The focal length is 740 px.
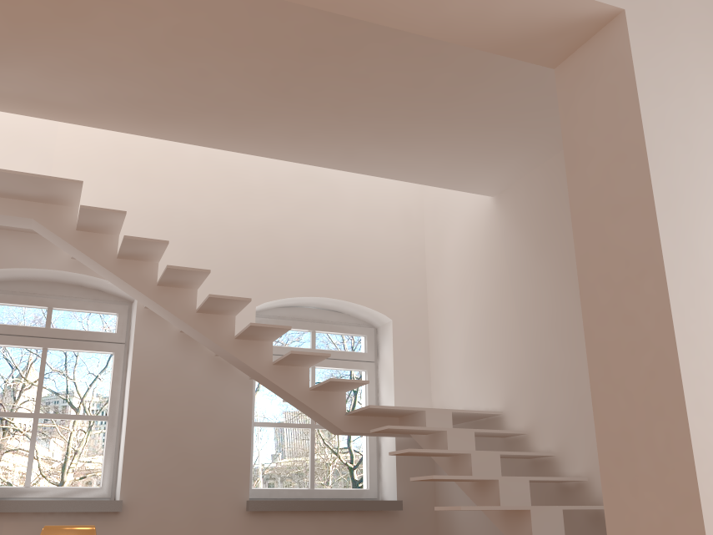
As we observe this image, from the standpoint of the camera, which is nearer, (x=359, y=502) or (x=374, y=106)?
(x=374, y=106)

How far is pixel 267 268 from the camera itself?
6523mm

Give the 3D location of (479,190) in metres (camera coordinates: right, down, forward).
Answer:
(1.01, -0.63, 6.06)

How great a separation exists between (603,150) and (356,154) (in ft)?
7.95

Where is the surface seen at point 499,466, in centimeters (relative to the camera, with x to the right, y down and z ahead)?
(94, 131, 489)

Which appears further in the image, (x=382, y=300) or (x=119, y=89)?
(x=382, y=300)

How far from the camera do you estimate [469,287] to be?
21.0ft

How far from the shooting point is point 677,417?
9.02ft

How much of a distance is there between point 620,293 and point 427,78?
6.53 ft

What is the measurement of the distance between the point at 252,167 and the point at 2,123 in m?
2.10

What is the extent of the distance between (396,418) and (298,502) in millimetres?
1047

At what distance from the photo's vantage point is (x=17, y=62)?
14.0ft

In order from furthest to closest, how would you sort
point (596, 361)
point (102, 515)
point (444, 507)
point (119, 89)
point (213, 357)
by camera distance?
point (213, 357), point (102, 515), point (119, 89), point (444, 507), point (596, 361)

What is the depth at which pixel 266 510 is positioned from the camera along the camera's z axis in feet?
19.1

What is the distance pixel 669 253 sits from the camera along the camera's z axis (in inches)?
115

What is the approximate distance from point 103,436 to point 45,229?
121 inches

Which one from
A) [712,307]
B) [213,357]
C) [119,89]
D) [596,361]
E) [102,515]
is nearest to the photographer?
[712,307]

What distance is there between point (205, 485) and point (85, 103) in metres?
3.01

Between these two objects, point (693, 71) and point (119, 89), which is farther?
point (119, 89)

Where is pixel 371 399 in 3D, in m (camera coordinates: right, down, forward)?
(0.14, 1.23, 6.91)

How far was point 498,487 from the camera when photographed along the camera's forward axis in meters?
4.51

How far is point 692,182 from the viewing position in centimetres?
310

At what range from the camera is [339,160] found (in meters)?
5.52
